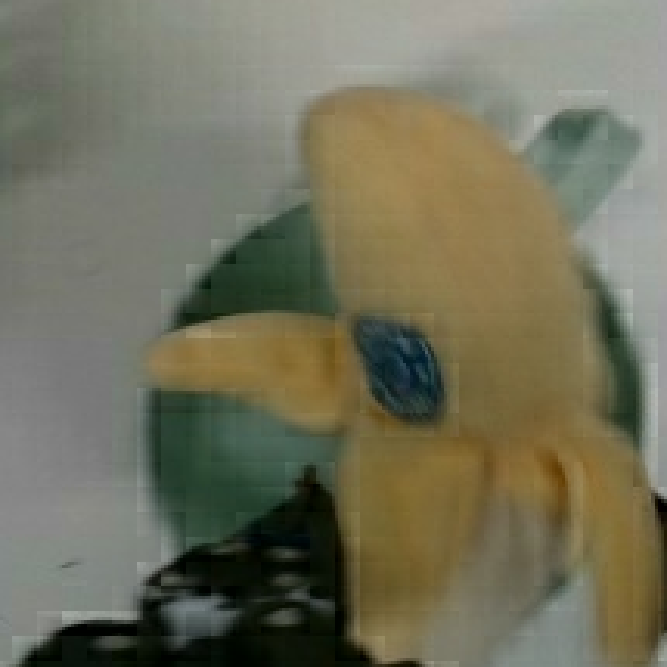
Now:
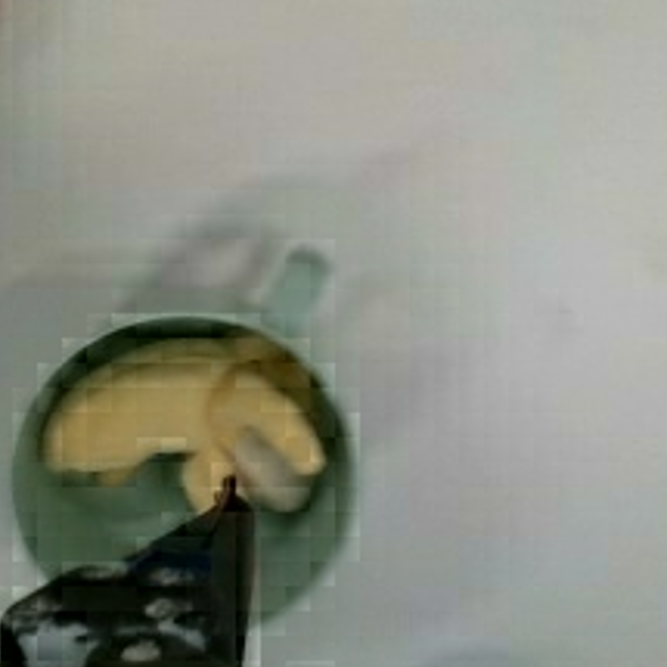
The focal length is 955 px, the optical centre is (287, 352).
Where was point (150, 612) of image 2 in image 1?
on the gripper
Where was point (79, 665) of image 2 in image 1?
on the gripper
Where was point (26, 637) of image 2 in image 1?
on the gripper
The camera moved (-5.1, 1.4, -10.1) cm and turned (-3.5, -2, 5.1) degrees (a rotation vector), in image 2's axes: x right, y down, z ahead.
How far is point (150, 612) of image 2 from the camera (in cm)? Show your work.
Same point in image 1: it moves with the camera, so can't triangulate
Depth ≈ 11.1 cm
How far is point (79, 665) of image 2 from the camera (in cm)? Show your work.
Same point in image 1: it moves with the camera, so can't triangulate
Depth ≈ 10.3 cm
